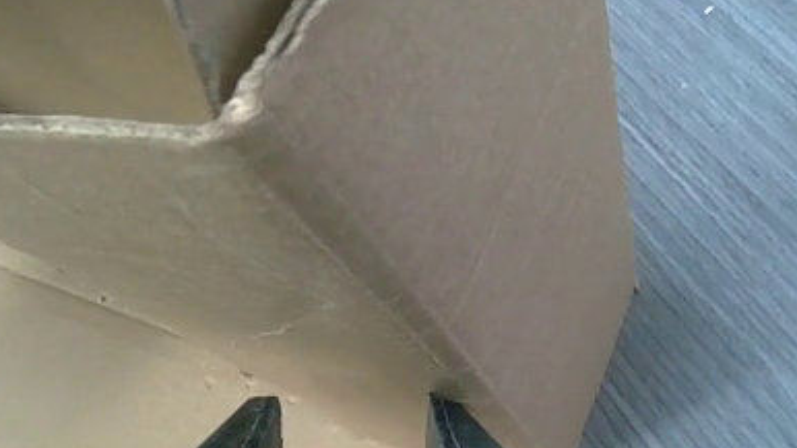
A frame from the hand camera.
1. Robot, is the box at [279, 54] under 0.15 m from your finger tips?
yes
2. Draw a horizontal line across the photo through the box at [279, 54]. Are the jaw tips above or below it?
below
